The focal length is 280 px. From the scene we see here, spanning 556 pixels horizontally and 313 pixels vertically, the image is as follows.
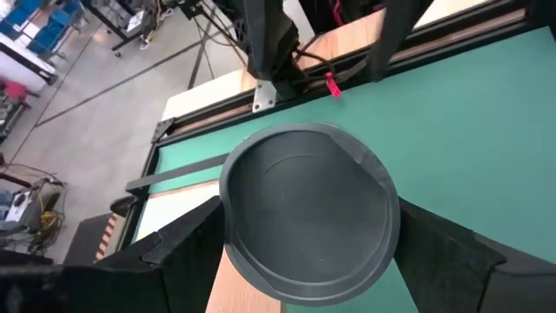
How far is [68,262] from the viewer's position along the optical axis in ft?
7.229

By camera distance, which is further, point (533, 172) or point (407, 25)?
point (533, 172)

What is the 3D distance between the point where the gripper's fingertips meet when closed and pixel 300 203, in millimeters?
6

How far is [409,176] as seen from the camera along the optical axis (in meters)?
0.352

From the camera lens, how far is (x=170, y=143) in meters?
0.646

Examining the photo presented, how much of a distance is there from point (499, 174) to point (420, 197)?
84 mm

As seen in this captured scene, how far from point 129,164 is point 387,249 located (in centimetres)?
278.0

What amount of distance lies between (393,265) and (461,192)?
4.43 inches

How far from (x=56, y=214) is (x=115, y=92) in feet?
5.247

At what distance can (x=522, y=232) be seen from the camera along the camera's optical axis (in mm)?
273

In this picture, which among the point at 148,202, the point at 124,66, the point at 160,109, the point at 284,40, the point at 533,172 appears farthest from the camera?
the point at 124,66

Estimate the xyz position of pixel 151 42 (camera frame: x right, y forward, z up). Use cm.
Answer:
(-173.3, 376.0, 157.2)

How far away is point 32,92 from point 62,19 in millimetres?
1399

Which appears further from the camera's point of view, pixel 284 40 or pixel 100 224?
pixel 100 224

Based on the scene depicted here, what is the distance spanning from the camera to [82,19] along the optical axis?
4.894 meters

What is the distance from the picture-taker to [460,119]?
35.5cm

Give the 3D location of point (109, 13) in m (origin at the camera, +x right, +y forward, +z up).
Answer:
(-2.576, 4.207, 2.198)

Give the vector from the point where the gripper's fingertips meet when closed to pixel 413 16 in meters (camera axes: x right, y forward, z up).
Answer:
(0.043, 0.001, 0.076)

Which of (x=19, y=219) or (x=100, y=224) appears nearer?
(x=100, y=224)

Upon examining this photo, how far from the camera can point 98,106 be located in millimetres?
3538

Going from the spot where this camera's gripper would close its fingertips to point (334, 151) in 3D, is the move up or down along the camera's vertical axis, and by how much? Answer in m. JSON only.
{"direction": "up", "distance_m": 0.022}

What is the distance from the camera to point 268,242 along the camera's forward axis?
108 mm

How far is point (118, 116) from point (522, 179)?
3.511m

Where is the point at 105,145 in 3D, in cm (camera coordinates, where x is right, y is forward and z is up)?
(-182.5, 291.6, 14.1)

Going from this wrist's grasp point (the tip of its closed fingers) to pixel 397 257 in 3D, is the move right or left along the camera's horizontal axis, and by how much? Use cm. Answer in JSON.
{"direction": "right", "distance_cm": 3.0}

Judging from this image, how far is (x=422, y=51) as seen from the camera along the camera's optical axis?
0.421m

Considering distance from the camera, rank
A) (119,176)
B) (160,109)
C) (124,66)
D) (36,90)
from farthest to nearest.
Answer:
1. (36,90)
2. (124,66)
3. (160,109)
4. (119,176)
